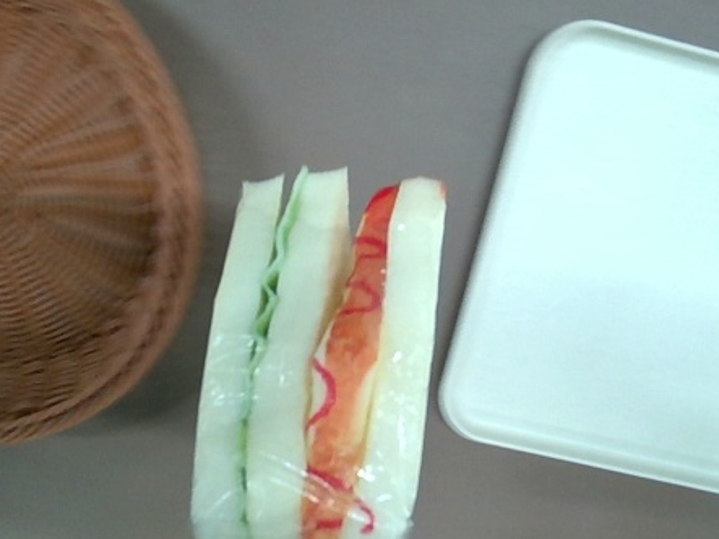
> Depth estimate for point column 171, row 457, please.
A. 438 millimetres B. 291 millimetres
A
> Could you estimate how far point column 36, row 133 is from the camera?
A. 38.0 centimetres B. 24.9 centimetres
A
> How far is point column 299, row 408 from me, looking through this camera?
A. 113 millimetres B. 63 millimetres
A
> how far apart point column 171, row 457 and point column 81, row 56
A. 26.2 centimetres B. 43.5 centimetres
A
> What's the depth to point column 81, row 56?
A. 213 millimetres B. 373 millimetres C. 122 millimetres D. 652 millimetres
B
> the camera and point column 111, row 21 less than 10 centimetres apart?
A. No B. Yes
A
